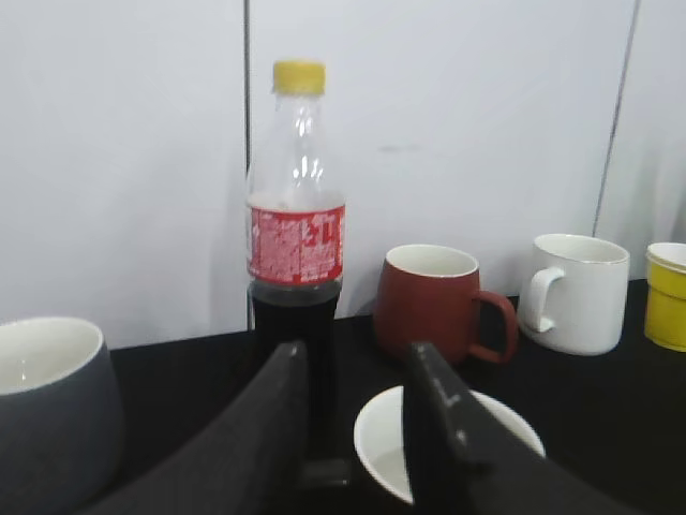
At what distance from the camera does the cola bottle seen at (296,225) appear (mm)?
=> 295 millimeters
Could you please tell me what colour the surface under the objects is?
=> It is black.
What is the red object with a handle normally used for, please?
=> Drinking hot beverages.
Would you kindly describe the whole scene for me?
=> Several cups and mugs, a bottle with a yellow cap and red label, and a white dish stand on a dark surface in front of a pale panelled wall. The dark fingers of a gripper reach in from the bottom of the view, in front of the white dish.
i need the depth for the spot at (27,128)
Use mm.
=> 377 millimeters
